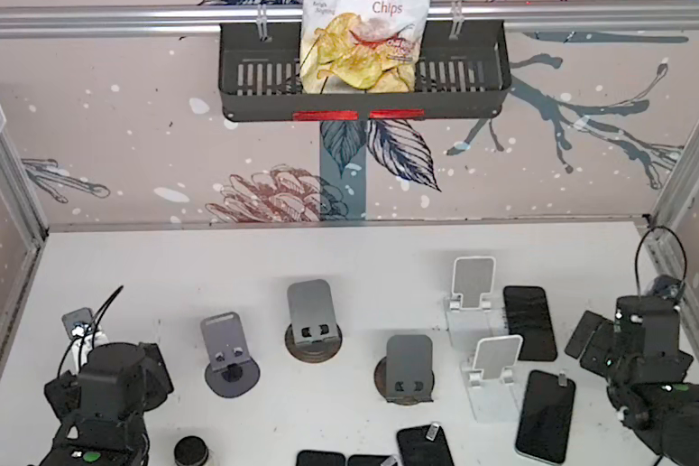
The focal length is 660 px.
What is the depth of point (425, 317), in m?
1.09
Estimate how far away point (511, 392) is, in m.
1.00
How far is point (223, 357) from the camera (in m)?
0.98
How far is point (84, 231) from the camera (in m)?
1.26
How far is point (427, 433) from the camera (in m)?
0.95
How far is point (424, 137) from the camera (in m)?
1.15
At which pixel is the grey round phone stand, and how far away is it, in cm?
(234, 371), 102.0 cm
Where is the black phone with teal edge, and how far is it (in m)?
(543, 433), 1.118 m
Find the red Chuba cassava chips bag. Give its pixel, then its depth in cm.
(362, 28), 87.4 cm
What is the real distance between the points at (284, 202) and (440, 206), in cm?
29.9
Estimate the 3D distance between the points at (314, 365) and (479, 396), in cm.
25.4
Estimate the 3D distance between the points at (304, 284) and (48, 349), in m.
0.44
